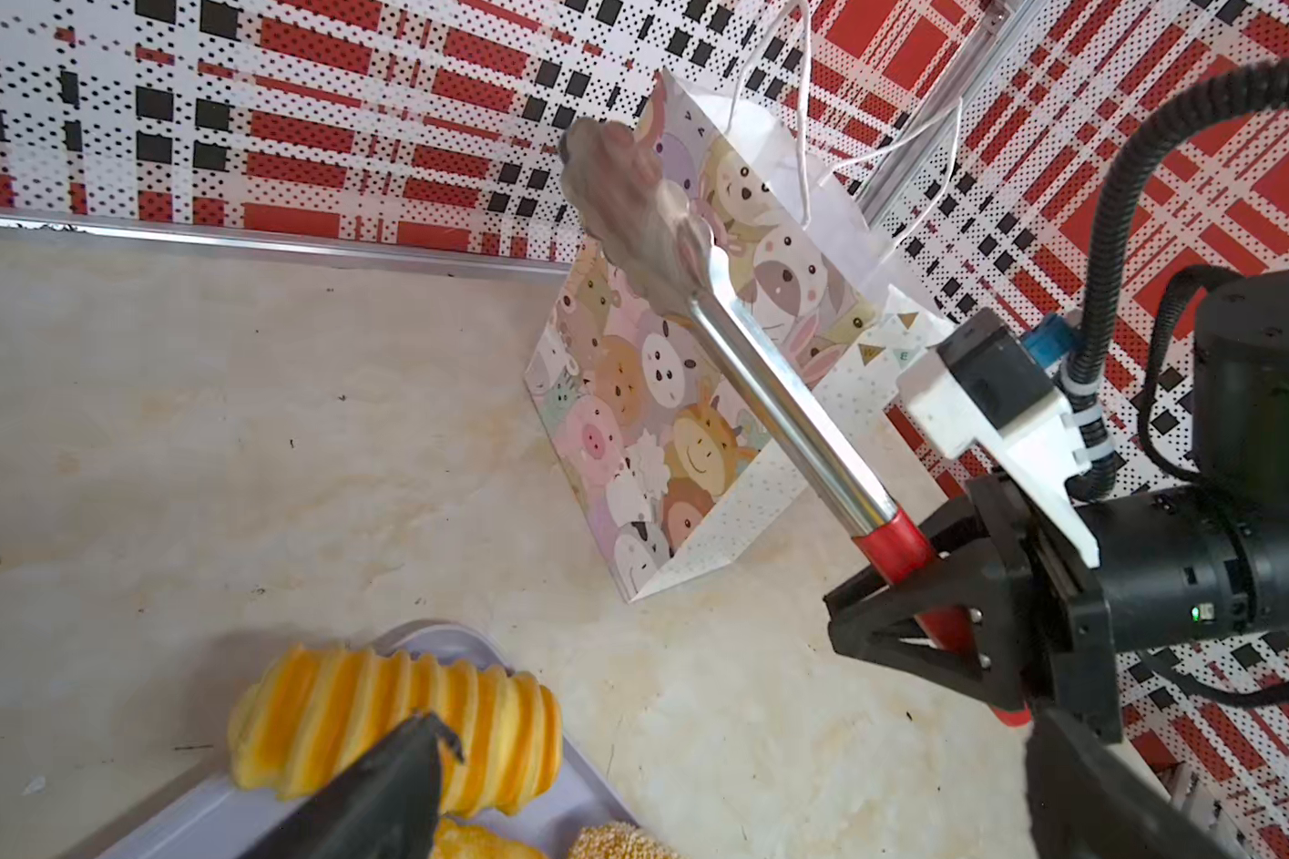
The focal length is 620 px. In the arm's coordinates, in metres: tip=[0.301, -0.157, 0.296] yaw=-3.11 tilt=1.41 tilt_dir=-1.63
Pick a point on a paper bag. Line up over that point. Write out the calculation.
Paper bag: at (652, 391)
Where the gripper would land: below the image
Error right in the image ~ 0.031 m
Error up in the image ~ 0.291 m
Image right, in the arm's axes = (cos(yaw), sin(yaw)) = (cos(-3.11), sin(-3.11)) = (-1.000, -0.032)
Image up, in the arm's axes = (-sin(yaw), cos(yaw)) = (0.032, -1.000)
Move = error right * image right + error up * image up = 0.031 * (-1.000, -0.032) + 0.291 * (0.032, -1.000) = (-0.022, -0.292) m
Target = tip + move = (0.301, -0.157) + (-0.022, -0.292) = (0.279, -0.449) m
Length of the move = sqrt((-0.022)**2 + (-0.292)**2) = 0.293 m
Lined up before the move (within 0.02 m)? 0.293 >= 0.02, so no
